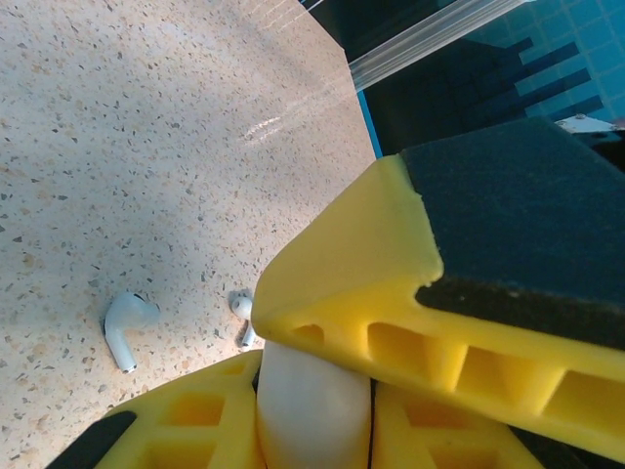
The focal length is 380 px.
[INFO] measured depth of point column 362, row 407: 64 mm
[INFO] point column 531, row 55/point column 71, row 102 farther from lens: point column 531, row 55
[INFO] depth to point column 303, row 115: 405 mm
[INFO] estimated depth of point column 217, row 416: 70 mm
